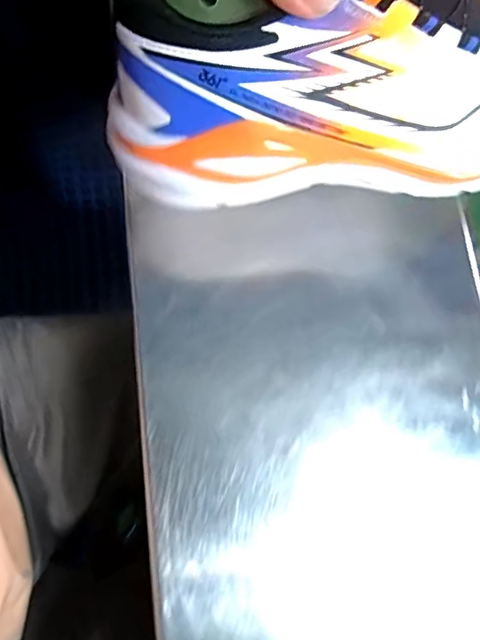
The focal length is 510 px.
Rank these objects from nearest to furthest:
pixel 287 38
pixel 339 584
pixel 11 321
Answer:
pixel 287 38 < pixel 339 584 < pixel 11 321

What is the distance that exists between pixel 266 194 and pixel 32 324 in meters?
0.32

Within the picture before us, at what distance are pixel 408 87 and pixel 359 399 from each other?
18.1 cm

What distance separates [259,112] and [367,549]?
0.840 ft

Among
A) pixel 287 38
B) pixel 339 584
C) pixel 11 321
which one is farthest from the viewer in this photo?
pixel 11 321

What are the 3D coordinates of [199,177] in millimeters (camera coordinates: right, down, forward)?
(-22, -75, 263)

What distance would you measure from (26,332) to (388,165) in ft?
1.22

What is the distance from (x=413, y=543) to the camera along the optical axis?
312mm

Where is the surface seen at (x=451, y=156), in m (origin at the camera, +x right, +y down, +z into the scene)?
(0.108, -0.085, 0.264)

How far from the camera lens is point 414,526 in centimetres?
31.4

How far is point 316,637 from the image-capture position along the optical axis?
0.977 feet

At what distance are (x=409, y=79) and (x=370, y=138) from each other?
31 mm

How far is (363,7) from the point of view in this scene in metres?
0.21

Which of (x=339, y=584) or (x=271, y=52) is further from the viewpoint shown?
(x=339, y=584)

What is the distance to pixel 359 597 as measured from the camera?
0.30 metres

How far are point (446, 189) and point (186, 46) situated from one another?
160 mm

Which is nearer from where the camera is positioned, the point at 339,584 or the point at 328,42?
the point at 328,42

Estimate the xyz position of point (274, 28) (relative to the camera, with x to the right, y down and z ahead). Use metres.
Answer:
(0.014, -0.123, 0.212)

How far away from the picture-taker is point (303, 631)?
29.9 centimetres

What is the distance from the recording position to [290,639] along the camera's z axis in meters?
0.30

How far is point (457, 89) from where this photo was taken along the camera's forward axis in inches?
9.89

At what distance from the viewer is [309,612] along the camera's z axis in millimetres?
302
